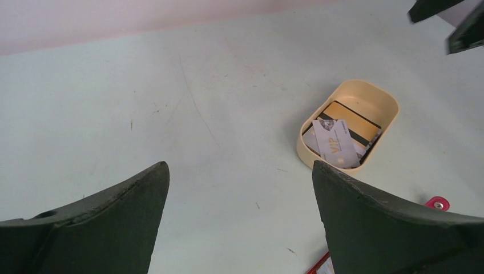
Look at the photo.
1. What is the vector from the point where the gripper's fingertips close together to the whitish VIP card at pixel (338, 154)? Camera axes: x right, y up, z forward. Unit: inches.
(5.5, -0.2, 8.2)
